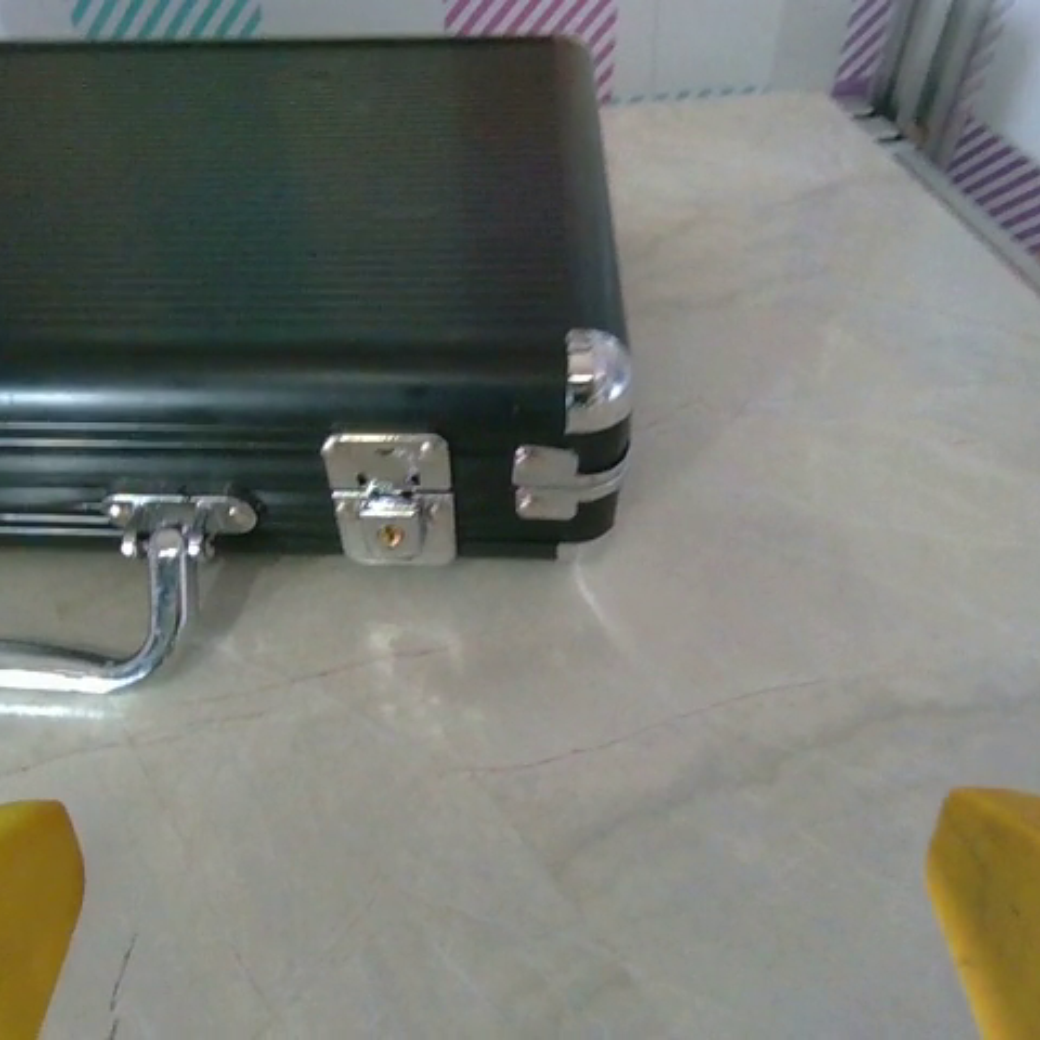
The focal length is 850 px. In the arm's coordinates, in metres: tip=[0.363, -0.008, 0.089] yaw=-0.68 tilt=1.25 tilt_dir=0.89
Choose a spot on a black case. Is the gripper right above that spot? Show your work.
Black case: pixel (198, 215)
Going straight down, the gripper lands: below the image
Error right in the image ≈ -0.075 m
Error up in the image ≈ 0.169 m
Image right, in the arm's axes = (cos(yaw), sin(yaw)) = (cos(-0.68), sin(-0.68)) = (0.778, -0.629)
Image up, in the arm's axes = (-sin(yaw), cos(yaw)) = (0.629, 0.778)
Move = error right · image right + error up · image up = -0.075 · (0.778, -0.629) + 0.169 · (0.629, 0.778) = (0.048, 0.179) m
Goal = tip + move = (0.363, -0.008) + (0.048, 0.179) = (0.411, 0.171) m
Distance to move = √(0.048² + 0.179²) = 0.185 m
Lined up (within 0.02 m)? 0.185 ≥ 0.02, so no
